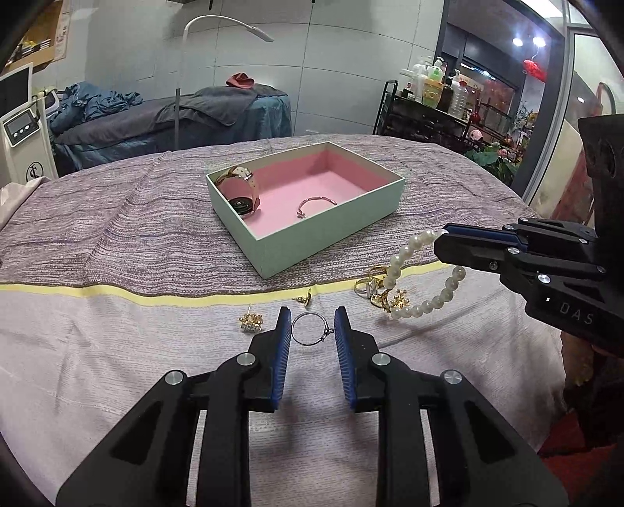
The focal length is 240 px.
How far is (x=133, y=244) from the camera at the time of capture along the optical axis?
0.717 ft

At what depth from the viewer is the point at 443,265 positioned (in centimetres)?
23.4

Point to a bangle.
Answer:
[316,205]

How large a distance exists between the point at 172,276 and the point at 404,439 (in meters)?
0.220

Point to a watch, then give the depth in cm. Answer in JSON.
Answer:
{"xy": [244, 195], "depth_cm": 26.6}

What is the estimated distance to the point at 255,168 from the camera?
0.991 feet

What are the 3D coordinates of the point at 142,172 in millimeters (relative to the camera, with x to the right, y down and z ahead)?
(-314, -147, 348)

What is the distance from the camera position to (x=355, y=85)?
44.42 inches

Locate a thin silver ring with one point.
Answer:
[327, 334]

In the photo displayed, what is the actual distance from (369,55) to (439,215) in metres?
1.266

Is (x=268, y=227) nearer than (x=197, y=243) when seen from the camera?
No

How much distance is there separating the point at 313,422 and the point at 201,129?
3.039 feet

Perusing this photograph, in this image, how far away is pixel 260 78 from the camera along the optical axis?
1.175 m

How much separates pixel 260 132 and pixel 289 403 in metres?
0.959

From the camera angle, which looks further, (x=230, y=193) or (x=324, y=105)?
(x=324, y=105)

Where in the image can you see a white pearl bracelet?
(413, 308)

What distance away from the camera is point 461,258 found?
120 millimetres

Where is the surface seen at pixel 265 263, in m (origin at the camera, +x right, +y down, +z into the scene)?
(-0.039, 0.010, 0.203)

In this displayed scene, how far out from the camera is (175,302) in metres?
0.181

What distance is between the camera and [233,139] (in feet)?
2.686

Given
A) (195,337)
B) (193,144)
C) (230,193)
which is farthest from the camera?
(193,144)
